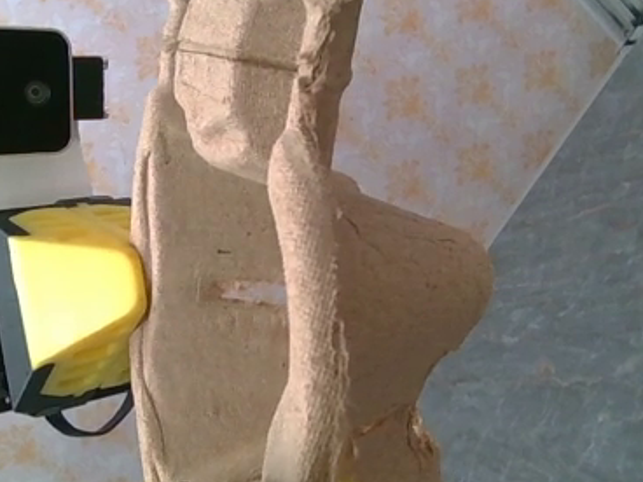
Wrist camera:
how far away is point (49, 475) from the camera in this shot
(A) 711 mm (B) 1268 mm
(A) 711 mm

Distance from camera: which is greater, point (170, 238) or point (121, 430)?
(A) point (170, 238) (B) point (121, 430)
(B) point (121, 430)

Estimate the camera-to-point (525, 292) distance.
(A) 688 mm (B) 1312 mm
(A) 688 mm

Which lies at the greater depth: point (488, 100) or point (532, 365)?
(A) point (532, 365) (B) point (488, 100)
(B) point (488, 100)

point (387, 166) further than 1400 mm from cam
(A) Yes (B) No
(B) No

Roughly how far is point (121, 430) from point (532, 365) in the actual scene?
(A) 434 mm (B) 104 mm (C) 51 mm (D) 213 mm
(A) 434 mm

